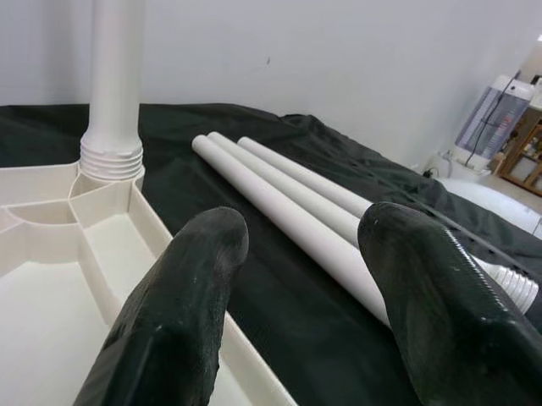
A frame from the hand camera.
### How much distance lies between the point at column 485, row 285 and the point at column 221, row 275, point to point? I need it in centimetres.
about 5.2 cm

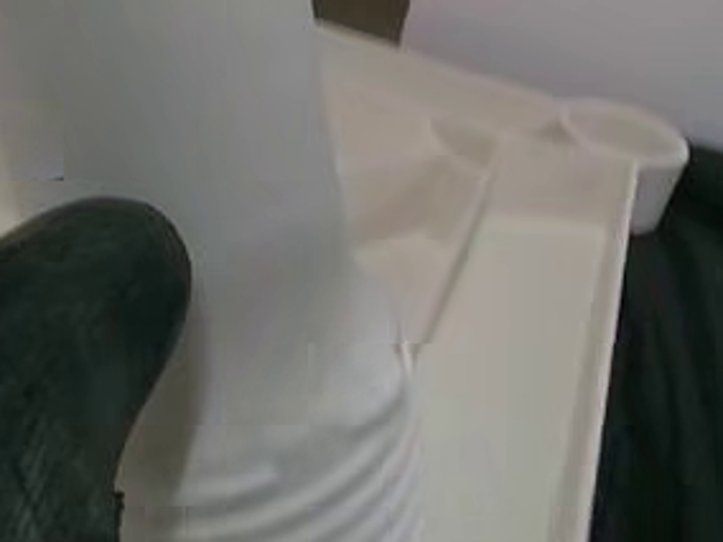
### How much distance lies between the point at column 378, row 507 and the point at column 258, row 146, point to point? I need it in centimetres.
about 4.5 cm

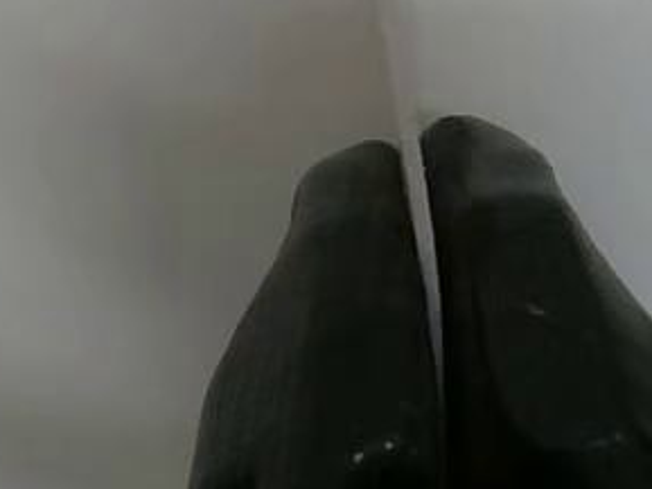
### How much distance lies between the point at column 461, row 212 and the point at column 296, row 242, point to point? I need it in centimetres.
about 1.3 cm

